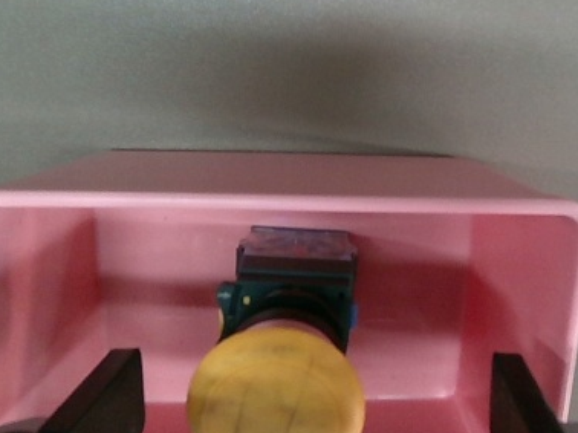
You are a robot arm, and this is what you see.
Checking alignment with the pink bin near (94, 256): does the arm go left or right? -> Left.
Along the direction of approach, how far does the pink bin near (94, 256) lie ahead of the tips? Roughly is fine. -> 0.03 m.
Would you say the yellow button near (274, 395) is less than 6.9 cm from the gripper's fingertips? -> Yes.
